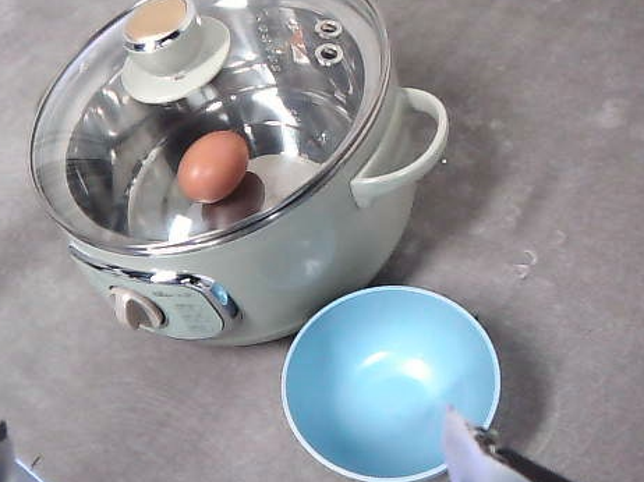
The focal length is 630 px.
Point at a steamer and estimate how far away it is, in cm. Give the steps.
Pixel: (251, 250)
Opposite edges: (77, 261), (389, 50)
Apparent size = √((389 - 77)² + (261 - 50)²) = 377 px
Real size ≈ 22.3 cm
Distance from the camera = focal length × real size / apparent size = 630 × 22.3 / 377 = 37.3 cm
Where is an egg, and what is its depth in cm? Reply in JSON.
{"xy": [212, 165], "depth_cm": 43.5}
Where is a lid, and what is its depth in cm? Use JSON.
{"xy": [307, 84], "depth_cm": 45.4}
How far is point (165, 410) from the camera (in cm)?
45.4
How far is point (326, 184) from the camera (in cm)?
33.6
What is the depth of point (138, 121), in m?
0.482
